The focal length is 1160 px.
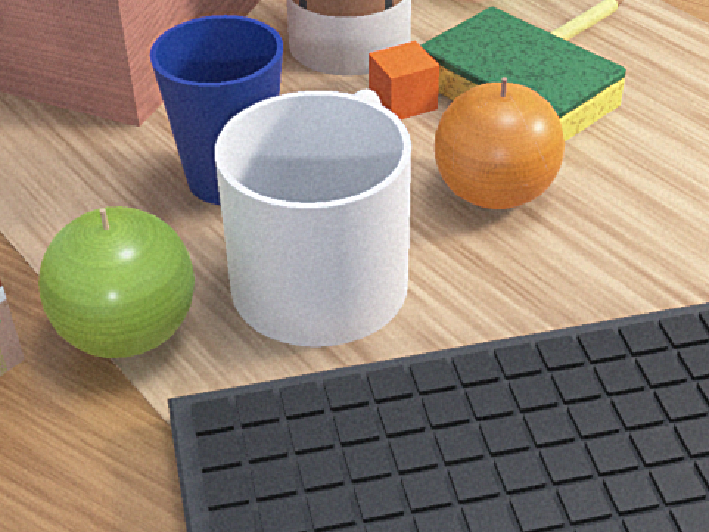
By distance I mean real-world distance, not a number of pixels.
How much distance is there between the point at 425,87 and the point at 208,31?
0.13 meters

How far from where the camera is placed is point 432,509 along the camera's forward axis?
0.45 meters

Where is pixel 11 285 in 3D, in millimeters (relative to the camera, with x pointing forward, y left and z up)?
(567, 170, -9)

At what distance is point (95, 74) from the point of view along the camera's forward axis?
25.60 inches

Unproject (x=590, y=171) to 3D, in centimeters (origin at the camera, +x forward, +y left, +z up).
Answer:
(62.5, -12.6, 5.1)

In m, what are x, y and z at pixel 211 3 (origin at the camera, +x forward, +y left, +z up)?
(0.705, 0.087, 0.161)

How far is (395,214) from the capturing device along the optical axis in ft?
1.65

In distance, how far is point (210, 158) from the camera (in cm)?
58.3

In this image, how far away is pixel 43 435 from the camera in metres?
0.50

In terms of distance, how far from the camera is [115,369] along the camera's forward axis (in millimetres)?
525

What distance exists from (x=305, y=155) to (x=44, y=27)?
0.19 meters

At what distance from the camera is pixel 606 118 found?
26.03 inches

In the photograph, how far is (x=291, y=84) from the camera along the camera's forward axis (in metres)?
0.69

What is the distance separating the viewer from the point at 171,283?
49.9 centimetres
